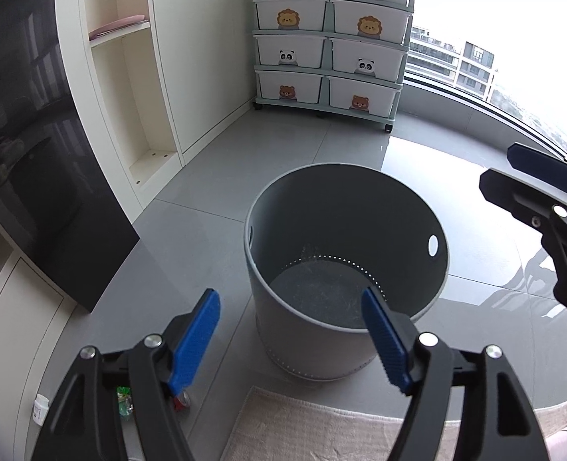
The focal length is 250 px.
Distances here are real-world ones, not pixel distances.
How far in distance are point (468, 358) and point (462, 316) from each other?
20.34 inches

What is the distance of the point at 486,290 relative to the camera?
45.9 cm

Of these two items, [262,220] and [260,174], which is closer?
[262,220]

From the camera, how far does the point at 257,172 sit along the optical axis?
0.759 m

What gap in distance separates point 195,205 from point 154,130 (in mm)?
322

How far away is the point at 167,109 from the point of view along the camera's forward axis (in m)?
0.621

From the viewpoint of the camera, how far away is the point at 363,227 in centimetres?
37.7

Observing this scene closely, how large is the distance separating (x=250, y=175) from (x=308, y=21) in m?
0.687

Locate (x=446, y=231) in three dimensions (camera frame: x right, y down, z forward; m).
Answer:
(0.465, 0.002, 0.591)

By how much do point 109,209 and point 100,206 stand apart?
0.029 m

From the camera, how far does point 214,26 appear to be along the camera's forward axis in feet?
2.055

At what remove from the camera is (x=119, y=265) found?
525mm

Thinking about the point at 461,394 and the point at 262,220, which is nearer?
the point at 262,220

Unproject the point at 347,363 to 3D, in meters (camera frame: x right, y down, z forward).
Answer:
(0.075, 0.159, 0.256)

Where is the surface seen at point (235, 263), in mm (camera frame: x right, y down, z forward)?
(-107, 74, 541)

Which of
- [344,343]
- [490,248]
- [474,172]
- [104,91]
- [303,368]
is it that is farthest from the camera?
[474,172]

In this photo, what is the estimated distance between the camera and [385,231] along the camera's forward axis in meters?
0.346

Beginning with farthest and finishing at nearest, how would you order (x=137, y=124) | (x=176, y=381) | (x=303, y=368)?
(x=137, y=124), (x=303, y=368), (x=176, y=381)

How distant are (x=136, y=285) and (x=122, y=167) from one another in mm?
306

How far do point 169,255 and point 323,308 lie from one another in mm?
382

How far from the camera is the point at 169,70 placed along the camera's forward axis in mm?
556

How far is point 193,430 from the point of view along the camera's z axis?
0.999 ft

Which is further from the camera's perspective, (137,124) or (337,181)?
(137,124)
